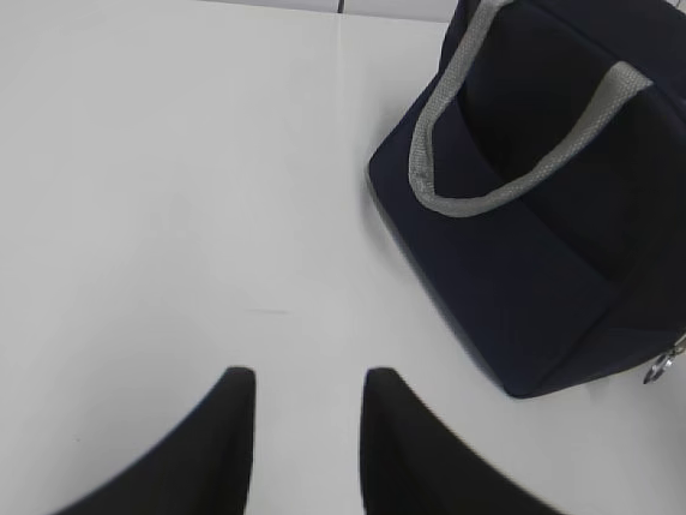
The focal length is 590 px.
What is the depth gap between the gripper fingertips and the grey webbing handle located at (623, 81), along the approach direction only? roughly 18.2 cm
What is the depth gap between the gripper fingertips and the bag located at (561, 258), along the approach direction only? roughly 20.3 cm
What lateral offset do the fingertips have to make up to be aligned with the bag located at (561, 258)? 13.8 cm to the right
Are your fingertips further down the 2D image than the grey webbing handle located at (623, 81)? yes
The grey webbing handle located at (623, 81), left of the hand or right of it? right
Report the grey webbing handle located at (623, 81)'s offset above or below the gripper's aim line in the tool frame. 5.5 cm up
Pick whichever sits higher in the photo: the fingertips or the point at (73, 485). the fingertips
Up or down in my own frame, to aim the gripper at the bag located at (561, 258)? down
